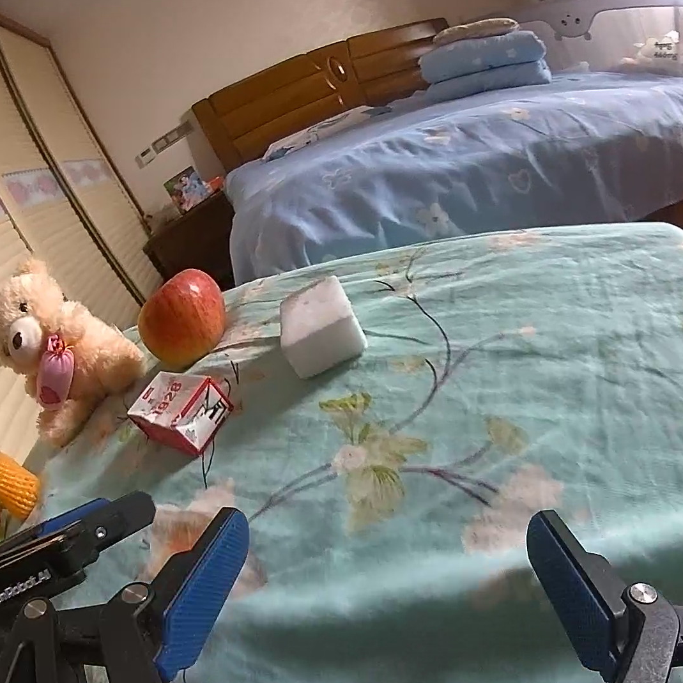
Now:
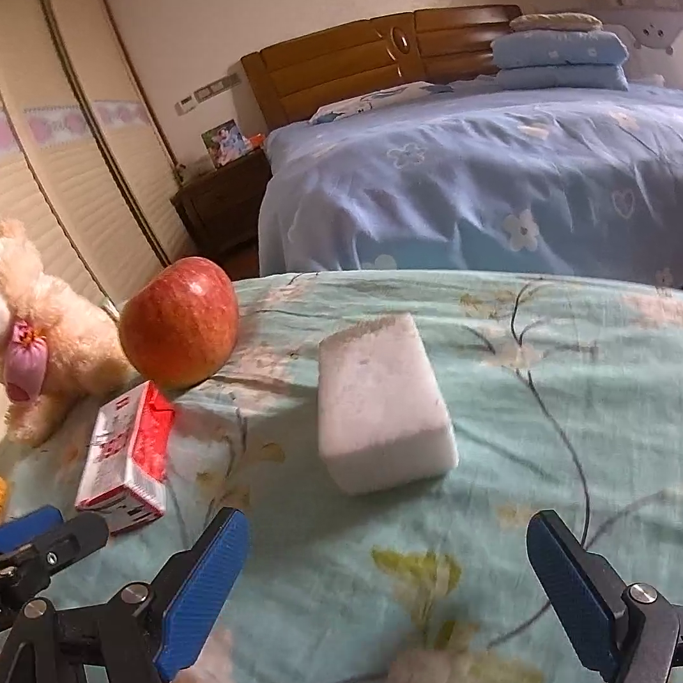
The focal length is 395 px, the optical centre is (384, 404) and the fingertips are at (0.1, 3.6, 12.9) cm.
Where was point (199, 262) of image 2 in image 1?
[192, 271]
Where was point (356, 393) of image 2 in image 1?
[301, 317]
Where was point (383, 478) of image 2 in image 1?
[320, 361]
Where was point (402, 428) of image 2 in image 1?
[326, 323]
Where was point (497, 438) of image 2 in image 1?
[392, 331]
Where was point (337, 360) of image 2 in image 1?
[290, 306]
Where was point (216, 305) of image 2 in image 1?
[209, 298]
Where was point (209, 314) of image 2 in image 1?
[204, 303]
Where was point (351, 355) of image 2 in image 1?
[299, 301]
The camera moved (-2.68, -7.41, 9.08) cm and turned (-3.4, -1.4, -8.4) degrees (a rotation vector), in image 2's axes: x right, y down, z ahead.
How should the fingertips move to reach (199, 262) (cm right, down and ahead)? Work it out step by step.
In image 1: (192, 271)
Lens distortion: too large to triangulate
Depth ≈ 22.8 cm
Right of the camera ≈ -12.3 cm
Down from the camera ≈ -9.4 cm
From the fingertips = (right, down, depth) − fingertips = (-12.3, -9.4, 22.8) − (0.1, 3.6, 12.9) = (-12.4, -13.0, 9.9) cm
Between the fingers? no
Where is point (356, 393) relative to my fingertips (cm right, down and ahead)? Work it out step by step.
In image 1: (301, 317)
Lens distortion: small
Corrected for the turn = (301, 317) rotated by (3.4, 1.4, 8.4) degrees = (325, 282)
Parallax in y = 282 − 393 = -111 px
Pixels from centre = 282 − 404 = -122 px
Depth = (focal length × move down − pixels from centre × move ahead) / parallax = (395 × (-7.41) − (-122) × 9.08) / (-111) = (-2926.95 − (-1107.76)) / (-111) = -1819.19 / (-111) = 16.4 cm
Right of the camera = (x − centre x) × depth / focal length = (356 − 384) × 16.4 / 395 = -1.2 cm
Down from the camera = (y − centre y) × depth / focal length = (393 − 404) × 16.4 / 395 = -0.5 cm
From the fingertips = (right, down, depth) − fingertips = (-1.2, -0.5, 16.4) − (0.1, 3.6, 12.9) = (-1.3, -4.1, 3.5) cm
Between the fingers? no
